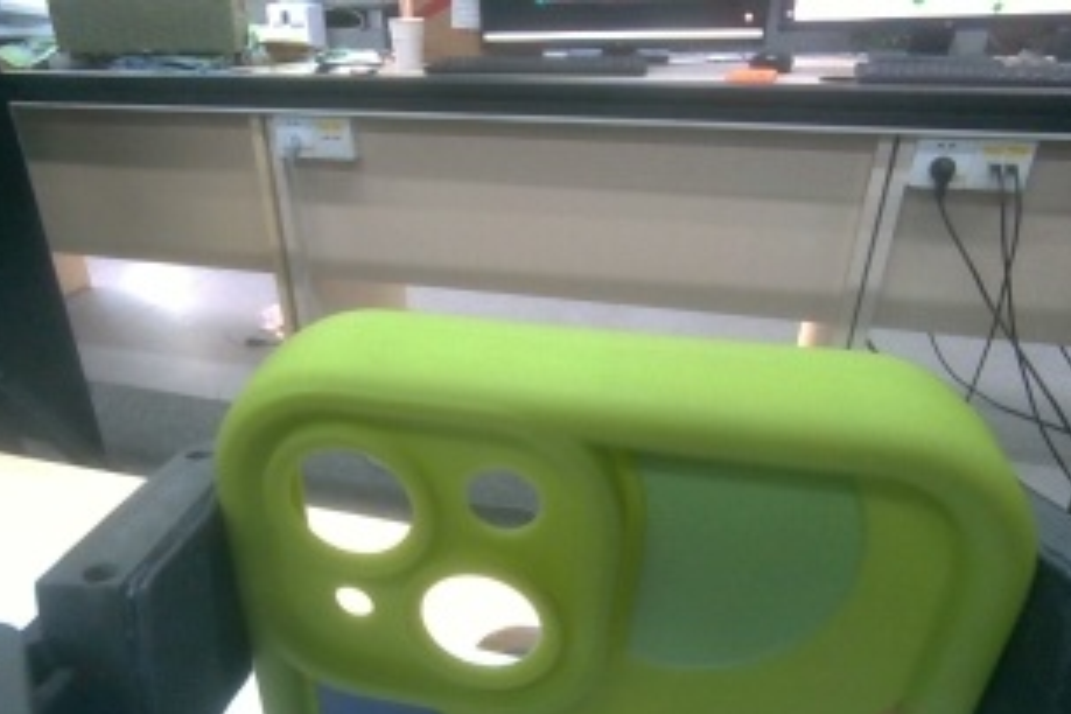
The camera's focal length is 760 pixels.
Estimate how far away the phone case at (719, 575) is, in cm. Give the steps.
Physical span ≈ 7.8 cm
Edges: (239, 575), (1030, 575)
Apparent span = 1030 − 239 = 791 px
Depth = focal length × physical span / apparent span = 760 × 7.8 / 791 = 7.5 cm
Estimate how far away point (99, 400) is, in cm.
189.1
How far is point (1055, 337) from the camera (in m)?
1.326
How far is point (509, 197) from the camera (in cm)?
149.4
